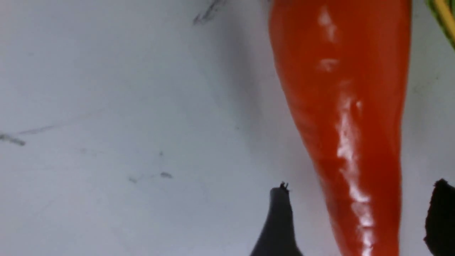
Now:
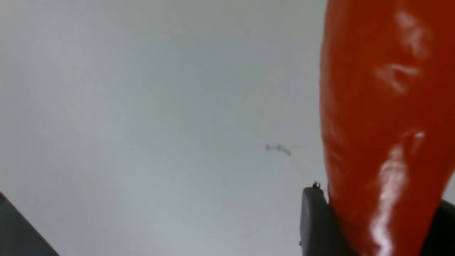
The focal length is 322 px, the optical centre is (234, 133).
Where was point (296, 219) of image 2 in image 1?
[79, 248]
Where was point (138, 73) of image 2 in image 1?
out of view
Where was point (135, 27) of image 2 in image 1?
out of view
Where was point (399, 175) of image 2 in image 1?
moved
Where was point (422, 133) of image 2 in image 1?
moved
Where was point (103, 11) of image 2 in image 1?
out of view
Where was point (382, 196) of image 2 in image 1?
moved
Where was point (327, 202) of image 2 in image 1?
on the gripper
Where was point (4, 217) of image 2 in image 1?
out of view
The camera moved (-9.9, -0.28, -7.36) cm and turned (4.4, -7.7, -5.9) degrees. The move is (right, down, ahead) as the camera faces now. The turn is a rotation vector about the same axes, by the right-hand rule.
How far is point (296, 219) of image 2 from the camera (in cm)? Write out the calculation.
In image 1: (79, 248)
Lens distortion: small
Corrected for the turn = (79, 248) rotated by (-4.4, 7.7, 5.9) degrees = (114, 255)
Disparity in x = 114 − 296 = -182 px
Pixels from centre = 114 − 234 = -120 px
Depth = (focal length × move right − pixels from centre × move ahead) / disparity = (322 × (-9.9) − (-120) × (-7.36)) / (-182) = (-3187.8 − 883.2) / (-182) = -4071 / (-182) = 22.4 cm
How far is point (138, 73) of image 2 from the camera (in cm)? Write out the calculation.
In image 1: out of view, so can't triangulate
Estimated depth ≈ 20.0 cm
